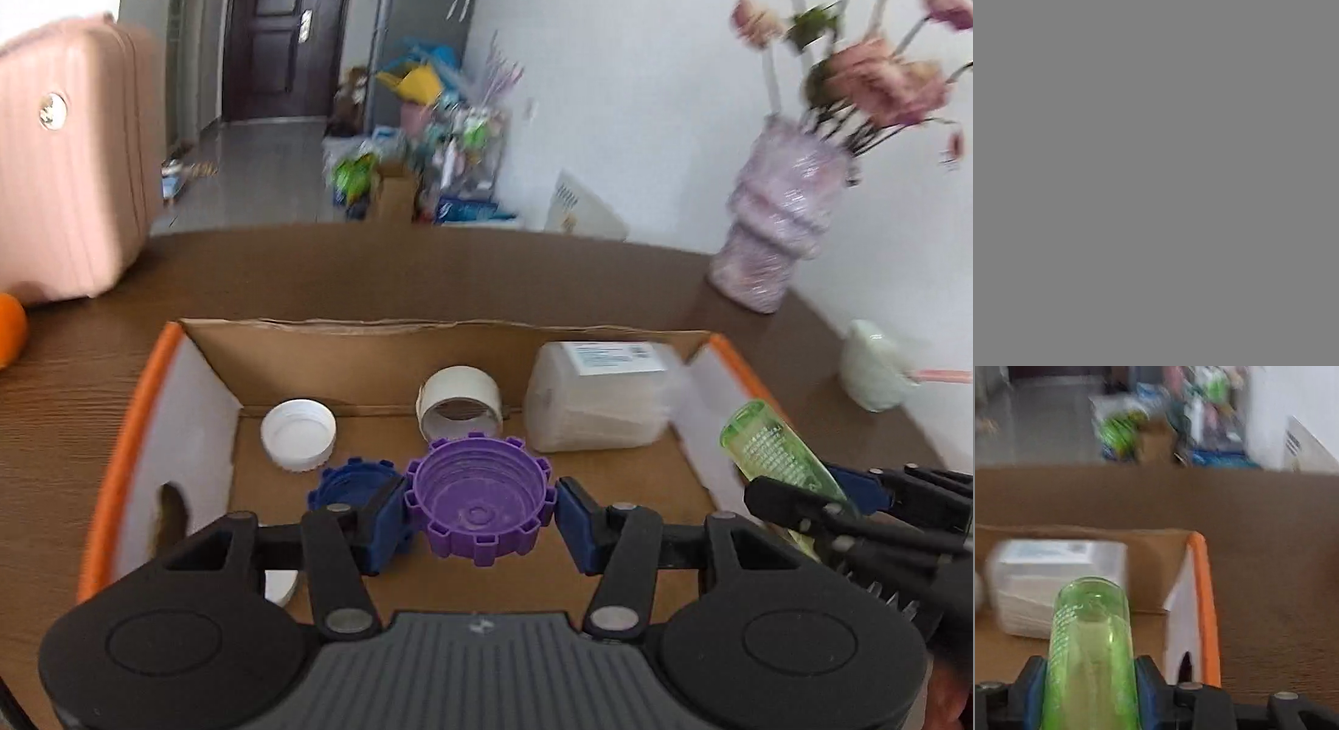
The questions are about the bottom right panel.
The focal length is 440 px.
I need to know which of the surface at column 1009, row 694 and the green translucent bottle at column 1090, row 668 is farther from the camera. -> the green translucent bottle at column 1090, row 668
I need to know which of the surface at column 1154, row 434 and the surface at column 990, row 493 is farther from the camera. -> the surface at column 1154, row 434
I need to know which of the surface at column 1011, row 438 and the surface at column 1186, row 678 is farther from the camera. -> the surface at column 1011, row 438
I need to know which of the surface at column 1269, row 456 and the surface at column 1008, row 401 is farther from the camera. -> the surface at column 1008, row 401
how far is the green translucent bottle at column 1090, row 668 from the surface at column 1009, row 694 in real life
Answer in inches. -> 1.1 inches
